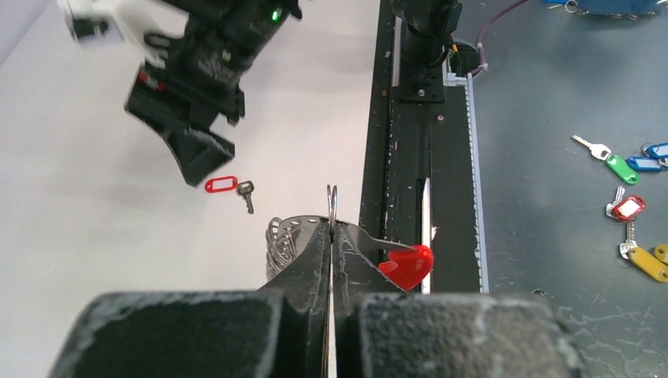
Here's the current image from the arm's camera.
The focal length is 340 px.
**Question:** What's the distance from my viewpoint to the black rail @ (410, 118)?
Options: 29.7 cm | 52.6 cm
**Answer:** 52.6 cm

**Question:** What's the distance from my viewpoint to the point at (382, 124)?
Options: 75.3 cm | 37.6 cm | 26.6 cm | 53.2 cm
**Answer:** 53.2 cm

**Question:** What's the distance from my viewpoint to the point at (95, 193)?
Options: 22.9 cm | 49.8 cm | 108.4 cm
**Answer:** 49.8 cm

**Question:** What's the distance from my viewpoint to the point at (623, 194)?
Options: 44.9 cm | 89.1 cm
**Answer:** 44.9 cm

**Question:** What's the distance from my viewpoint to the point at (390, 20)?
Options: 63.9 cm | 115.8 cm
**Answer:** 63.9 cm

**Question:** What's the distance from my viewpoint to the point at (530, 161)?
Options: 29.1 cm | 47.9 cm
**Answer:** 47.9 cm

